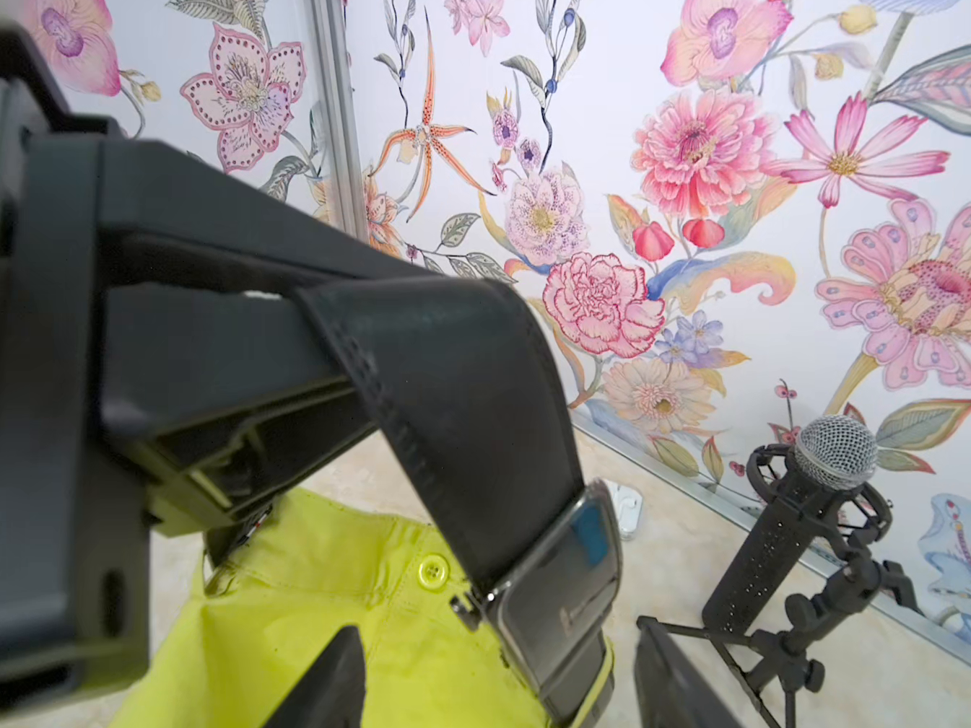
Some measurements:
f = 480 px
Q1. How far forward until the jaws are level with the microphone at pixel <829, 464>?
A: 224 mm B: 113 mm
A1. A

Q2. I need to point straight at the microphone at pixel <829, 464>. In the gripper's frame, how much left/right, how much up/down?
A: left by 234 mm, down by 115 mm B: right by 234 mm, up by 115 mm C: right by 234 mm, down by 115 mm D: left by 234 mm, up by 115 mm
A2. C

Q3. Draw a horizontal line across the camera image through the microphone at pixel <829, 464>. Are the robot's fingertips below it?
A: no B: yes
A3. B

